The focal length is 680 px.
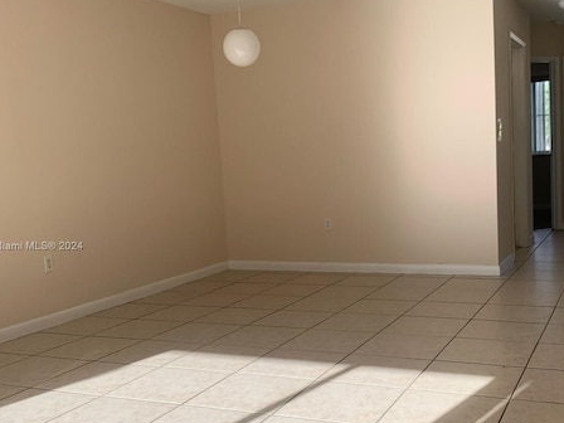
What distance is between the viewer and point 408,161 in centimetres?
577

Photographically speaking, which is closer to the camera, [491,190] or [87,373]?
[87,373]

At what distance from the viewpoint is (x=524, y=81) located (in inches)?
267

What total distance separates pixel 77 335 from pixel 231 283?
5.70 feet

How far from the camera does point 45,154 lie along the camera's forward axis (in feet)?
15.5

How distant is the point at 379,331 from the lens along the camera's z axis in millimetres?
3960

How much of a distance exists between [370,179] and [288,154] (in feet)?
2.71

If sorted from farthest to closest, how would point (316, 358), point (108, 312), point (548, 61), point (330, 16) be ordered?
1. point (548, 61)
2. point (330, 16)
3. point (108, 312)
4. point (316, 358)

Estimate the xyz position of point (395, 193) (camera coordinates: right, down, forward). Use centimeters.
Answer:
(98, -16, 585)

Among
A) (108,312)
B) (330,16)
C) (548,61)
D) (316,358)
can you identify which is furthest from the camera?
(548,61)

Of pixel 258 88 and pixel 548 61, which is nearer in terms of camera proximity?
pixel 258 88

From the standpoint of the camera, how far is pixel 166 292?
222 inches

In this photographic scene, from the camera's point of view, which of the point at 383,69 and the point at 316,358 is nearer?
the point at 316,358

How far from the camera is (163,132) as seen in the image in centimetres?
582

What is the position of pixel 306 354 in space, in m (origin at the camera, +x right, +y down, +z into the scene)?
(0.13, 0.76, 3.60)

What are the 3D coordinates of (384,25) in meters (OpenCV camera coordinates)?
(0.86, -1.55, 5.73)

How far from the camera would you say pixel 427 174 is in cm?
570

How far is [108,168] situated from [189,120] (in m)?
1.15

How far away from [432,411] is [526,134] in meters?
4.90

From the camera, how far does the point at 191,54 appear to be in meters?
6.22

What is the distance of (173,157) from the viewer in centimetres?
594

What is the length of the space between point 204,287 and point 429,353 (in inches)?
107

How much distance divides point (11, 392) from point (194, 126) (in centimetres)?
338
